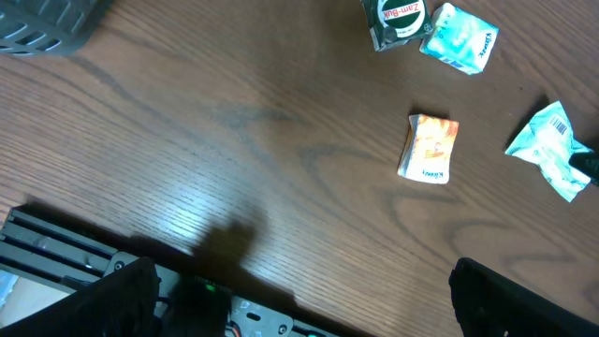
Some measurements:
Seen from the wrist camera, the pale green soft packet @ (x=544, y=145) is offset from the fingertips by 31 cm to the right.
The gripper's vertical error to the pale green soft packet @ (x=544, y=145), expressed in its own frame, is 7 cm down.
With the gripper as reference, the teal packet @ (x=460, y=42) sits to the right.
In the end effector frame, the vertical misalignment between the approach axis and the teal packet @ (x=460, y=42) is 5 cm up.
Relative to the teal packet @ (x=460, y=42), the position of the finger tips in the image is lower.
